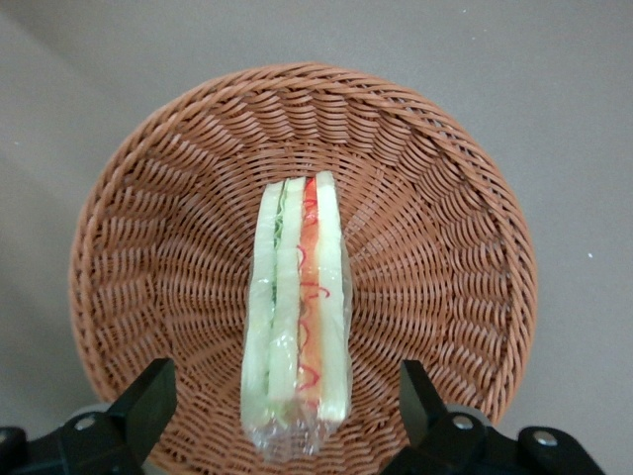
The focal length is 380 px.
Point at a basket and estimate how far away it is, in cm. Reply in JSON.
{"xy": [436, 230], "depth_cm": 27.4}
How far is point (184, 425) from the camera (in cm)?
27.7
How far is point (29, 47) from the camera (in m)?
0.277
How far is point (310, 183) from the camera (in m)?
0.237
